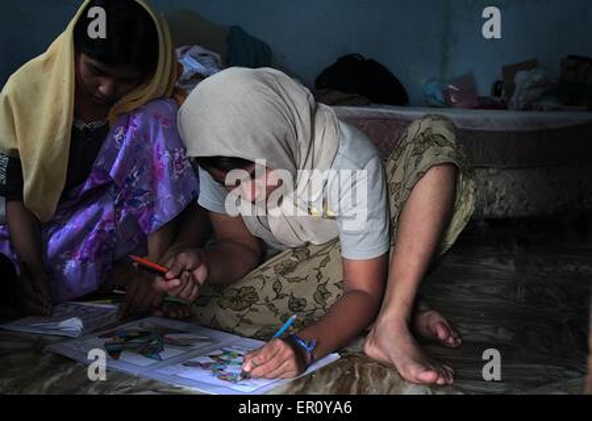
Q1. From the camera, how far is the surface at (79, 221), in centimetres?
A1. 235cm

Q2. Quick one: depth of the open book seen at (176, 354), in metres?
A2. 1.97m

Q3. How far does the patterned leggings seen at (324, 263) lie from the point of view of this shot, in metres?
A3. 2.16m

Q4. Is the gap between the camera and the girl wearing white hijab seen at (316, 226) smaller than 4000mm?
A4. yes

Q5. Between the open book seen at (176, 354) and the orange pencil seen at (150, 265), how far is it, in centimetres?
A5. 17cm

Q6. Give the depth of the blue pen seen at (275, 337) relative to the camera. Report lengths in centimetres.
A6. 187cm

